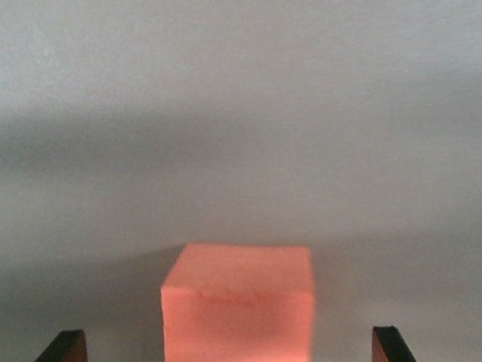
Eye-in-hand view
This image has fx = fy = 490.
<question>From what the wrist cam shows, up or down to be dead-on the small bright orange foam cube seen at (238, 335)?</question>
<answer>down</answer>
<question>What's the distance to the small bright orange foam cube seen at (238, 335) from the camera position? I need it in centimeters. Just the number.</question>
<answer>18.8</answer>
